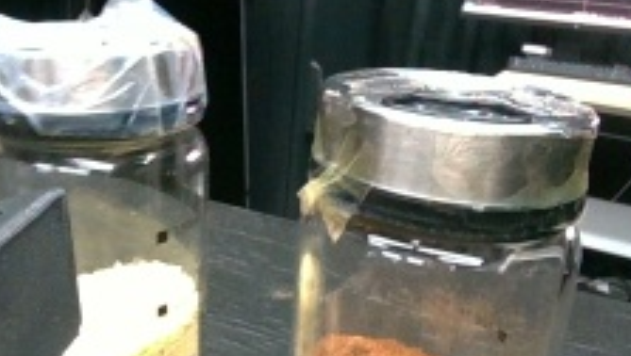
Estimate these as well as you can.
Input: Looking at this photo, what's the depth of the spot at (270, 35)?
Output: Approx. 152.1 cm
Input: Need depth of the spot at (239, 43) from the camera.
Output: Approx. 133.7 cm
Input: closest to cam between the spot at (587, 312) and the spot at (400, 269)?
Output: The spot at (400, 269)
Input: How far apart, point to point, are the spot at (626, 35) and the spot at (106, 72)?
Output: Approx. 170.8 cm
